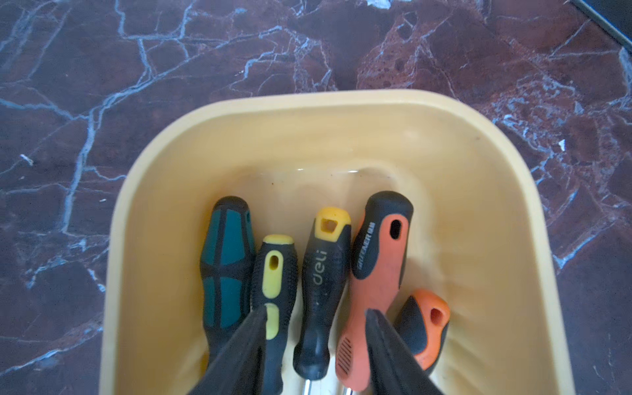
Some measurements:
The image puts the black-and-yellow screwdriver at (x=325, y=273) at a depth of 119 millimetres.
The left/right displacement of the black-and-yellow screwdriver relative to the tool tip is 6 millimetres to the right.
